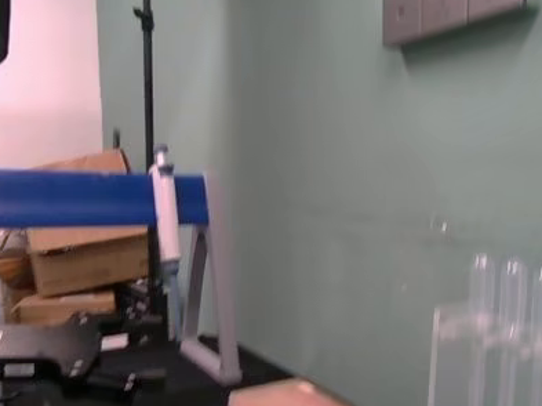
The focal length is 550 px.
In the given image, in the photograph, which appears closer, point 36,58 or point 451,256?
point 451,256

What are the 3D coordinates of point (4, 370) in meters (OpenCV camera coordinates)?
(-0.204, 0.129, 0.411)

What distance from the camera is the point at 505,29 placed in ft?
2.474

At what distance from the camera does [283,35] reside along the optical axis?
124.9cm

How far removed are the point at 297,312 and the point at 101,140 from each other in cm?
176.8

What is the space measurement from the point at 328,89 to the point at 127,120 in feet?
4.668

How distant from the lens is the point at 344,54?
3.483 ft

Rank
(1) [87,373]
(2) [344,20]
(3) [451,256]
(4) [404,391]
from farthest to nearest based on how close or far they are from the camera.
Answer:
(2) [344,20], (4) [404,391], (3) [451,256], (1) [87,373]

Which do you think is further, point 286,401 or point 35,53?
point 35,53

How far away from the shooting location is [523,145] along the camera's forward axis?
72.7 cm

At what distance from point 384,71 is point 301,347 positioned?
2.030 ft

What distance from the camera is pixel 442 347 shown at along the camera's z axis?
0.313 m

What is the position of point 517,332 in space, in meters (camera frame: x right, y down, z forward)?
(0.133, 0.069, 0.281)

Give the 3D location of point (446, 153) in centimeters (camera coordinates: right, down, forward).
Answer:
(27.2, -7.5, 84.5)

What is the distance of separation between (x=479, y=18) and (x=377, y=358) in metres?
0.591

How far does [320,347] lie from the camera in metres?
1.141

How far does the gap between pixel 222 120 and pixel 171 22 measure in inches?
19.56

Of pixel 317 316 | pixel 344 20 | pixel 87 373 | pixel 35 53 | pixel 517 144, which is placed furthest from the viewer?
pixel 35 53

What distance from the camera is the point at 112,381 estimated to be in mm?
409

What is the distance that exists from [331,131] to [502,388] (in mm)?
843

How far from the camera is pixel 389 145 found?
954 mm

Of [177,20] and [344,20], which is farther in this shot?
[177,20]

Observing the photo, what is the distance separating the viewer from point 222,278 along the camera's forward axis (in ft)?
2.358
